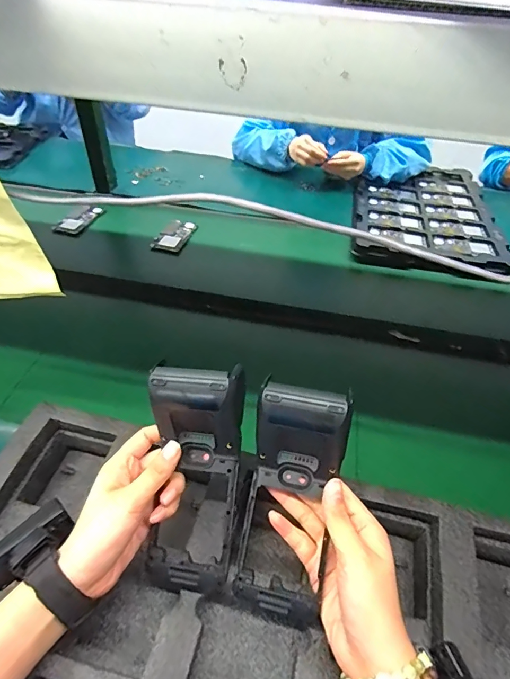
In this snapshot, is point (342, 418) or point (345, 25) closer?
point (345, 25)

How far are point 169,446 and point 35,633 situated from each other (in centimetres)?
15.9

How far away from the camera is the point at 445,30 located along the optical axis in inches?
7.28

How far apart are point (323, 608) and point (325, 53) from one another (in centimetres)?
37.3

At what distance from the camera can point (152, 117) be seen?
5.954 ft

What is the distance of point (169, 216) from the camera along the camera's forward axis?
103.3 centimetres

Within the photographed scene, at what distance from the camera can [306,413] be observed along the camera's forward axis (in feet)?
1.064

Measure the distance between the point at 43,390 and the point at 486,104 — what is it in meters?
0.651

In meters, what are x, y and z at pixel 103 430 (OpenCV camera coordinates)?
(-0.169, 0.101, 0.465)

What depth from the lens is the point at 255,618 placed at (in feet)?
1.222

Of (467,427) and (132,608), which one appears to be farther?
(467,427)

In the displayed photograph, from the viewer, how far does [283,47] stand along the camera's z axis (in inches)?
8.18

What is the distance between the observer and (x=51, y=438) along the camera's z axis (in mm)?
482

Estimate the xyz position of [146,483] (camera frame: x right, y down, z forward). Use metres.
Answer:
(-0.089, 0.119, 0.343)

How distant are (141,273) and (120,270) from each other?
0.178 ft

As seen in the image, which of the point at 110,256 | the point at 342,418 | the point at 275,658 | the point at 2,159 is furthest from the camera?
the point at 2,159

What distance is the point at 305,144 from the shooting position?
1030mm

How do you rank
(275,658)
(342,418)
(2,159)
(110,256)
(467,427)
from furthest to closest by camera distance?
(2,159) > (110,256) > (467,427) > (275,658) > (342,418)

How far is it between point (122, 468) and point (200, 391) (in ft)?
0.324

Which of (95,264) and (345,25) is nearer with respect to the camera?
(345,25)

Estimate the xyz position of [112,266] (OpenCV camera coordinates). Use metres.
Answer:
(-0.362, -0.186, 1.058)

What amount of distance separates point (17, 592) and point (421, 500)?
1.210 feet

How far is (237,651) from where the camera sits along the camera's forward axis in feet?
1.175
